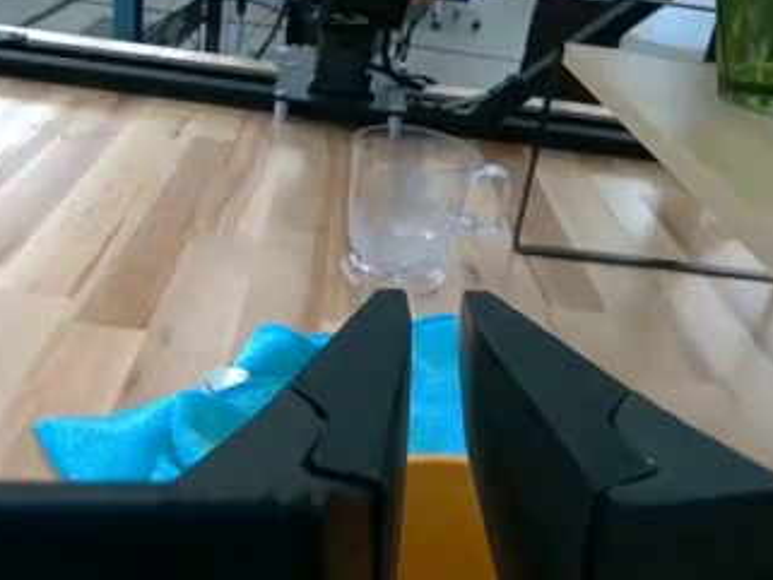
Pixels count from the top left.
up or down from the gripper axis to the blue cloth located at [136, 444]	Down.
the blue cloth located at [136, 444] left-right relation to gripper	Left.
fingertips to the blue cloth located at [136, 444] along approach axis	16.7 cm.
